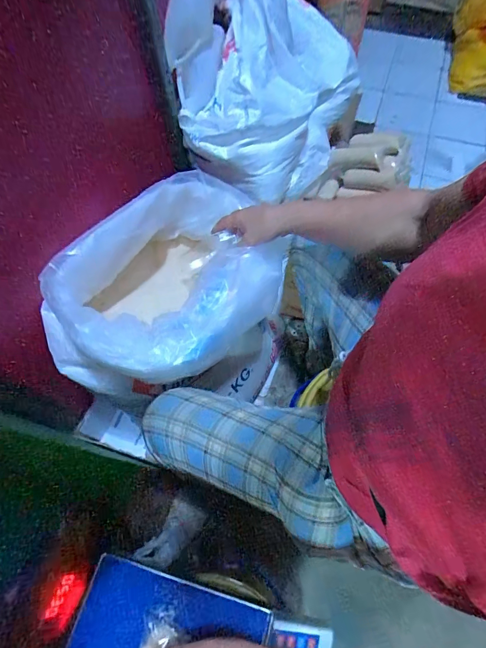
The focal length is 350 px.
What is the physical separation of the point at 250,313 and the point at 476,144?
1.304 metres

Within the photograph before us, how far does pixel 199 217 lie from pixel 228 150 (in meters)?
0.194

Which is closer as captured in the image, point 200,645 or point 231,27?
point 200,645

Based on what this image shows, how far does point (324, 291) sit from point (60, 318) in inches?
16.14

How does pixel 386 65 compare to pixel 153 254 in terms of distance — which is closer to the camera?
pixel 153 254

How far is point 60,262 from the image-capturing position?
52.0 cm

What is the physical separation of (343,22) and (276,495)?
1500 mm

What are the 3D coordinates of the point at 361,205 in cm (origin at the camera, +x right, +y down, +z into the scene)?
(15.8, -15.4, 48.1)

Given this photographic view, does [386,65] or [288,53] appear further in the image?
[386,65]

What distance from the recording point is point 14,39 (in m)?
0.623

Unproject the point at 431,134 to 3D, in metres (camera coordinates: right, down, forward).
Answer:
(0.683, -0.677, 1.323)

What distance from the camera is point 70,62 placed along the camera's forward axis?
69.0 cm

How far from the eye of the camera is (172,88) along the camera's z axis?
2.806 ft

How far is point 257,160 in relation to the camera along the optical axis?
2.707 feet

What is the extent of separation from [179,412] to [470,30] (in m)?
1.718

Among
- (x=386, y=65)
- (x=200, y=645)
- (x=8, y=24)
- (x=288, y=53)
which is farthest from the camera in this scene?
(x=386, y=65)

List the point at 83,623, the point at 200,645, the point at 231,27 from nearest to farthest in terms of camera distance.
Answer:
the point at 200,645, the point at 83,623, the point at 231,27

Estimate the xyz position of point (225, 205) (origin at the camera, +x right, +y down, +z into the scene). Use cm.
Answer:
(-3.4, -23.0, 72.7)

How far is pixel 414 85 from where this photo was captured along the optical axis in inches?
58.02

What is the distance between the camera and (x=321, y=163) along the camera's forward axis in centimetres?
100.3

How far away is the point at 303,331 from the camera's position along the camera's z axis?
0.965 m

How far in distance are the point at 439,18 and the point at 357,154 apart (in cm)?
113.7

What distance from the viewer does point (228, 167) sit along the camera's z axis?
32.20 inches
